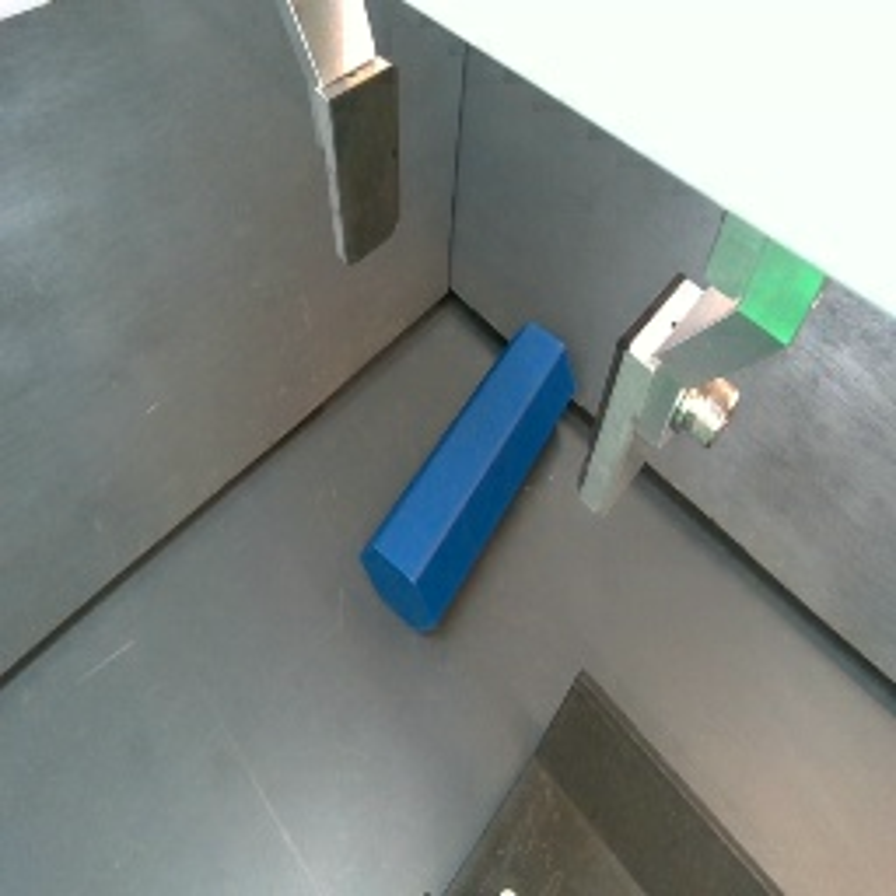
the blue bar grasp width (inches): 1.9
